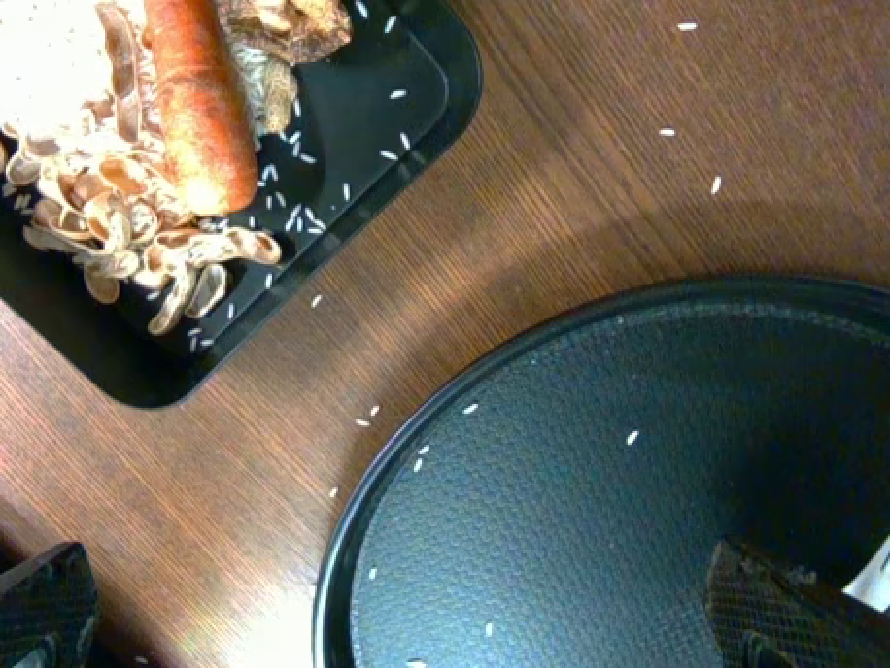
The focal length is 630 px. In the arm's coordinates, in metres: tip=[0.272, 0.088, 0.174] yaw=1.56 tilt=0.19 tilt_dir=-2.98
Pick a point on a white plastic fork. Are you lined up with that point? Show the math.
White plastic fork: at (877, 585)
Going straight down, the gripper lands at: (419, 317)
Gap right in the picture ≈ 0.218 m
Gap up in the picture ≈ -0.124 m
Picture right, in the arm's axes = (cos(yaw), sin(yaw)) = (cos(1.56), sin(1.56)) = (0.011, 1.000)
Picture up, in the arm's axes = (-sin(yaw), cos(yaw)) = (-1.000, 0.011)
Move = gap right · picture right + gap up · picture up = 0.218 · (0.011, 1.000) + (-0.124) · (-1.000, 0.011) = (0.126, 0.217) m
Goal = tip + move = (0.272, 0.088) + (0.126, 0.217) = (0.398, 0.305) m
Distance to move = √(0.126² + 0.217²) = 0.251 m
Lined up (within 0.02 m)? 0.251 ≥ 0.02, so no
